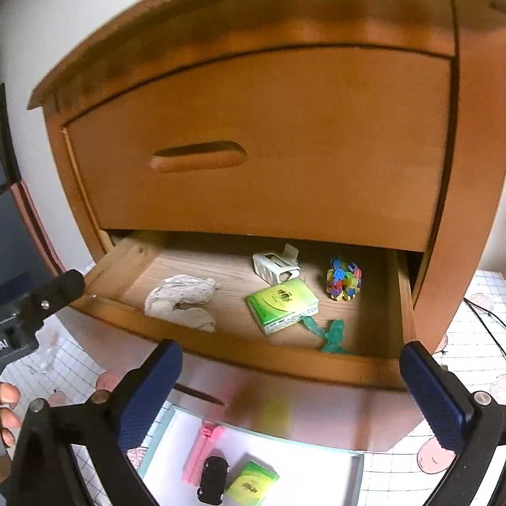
Question: If a crop mistakenly cut the colourful bead toy out of the photo, which half was kept, left or right?
Answer: Left.

Question: Of the right or left border of the picture, which does the colourful bead toy sit nearer to?
Answer: Right.

